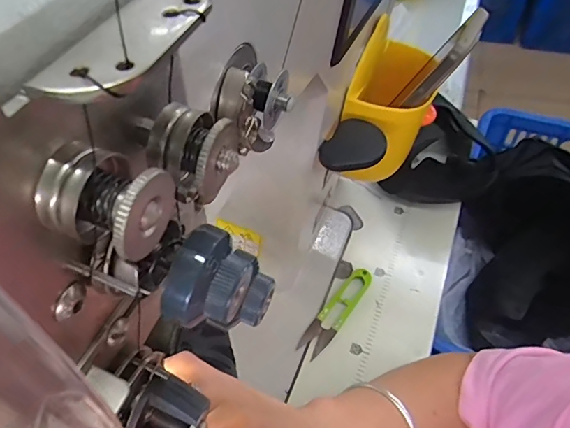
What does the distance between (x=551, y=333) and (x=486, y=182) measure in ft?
1.270

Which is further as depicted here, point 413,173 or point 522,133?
point 522,133

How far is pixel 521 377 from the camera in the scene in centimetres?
31.6

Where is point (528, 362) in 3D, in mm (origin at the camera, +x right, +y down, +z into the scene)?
(165, 101, 332)

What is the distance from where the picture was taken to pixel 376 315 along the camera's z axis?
0.505 meters

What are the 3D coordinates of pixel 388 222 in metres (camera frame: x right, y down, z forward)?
(0.126, 0.010, 0.588)

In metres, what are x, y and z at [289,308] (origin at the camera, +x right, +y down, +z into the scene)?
(0.004, 0.100, 0.498)

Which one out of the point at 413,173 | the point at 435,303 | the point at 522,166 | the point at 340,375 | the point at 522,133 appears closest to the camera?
the point at 340,375

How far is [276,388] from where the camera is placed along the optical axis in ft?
1.481

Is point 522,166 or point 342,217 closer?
point 342,217

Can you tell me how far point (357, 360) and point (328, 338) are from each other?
0.116 ft

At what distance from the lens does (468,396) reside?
335 millimetres

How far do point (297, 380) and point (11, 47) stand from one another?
43.6 cm

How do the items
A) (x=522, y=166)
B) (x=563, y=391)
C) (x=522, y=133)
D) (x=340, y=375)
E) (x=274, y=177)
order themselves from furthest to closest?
(x=522, y=133), (x=522, y=166), (x=340, y=375), (x=274, y=177), (x=563, y=391)

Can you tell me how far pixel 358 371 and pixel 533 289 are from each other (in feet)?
1.314

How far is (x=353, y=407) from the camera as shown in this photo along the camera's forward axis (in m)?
0.290

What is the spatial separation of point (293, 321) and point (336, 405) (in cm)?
21.0

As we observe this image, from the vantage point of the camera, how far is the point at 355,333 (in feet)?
1.596

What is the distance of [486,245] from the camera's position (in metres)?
0.848

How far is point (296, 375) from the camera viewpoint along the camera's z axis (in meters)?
0.461

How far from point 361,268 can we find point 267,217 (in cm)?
16.5

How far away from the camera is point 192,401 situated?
5.38 inches
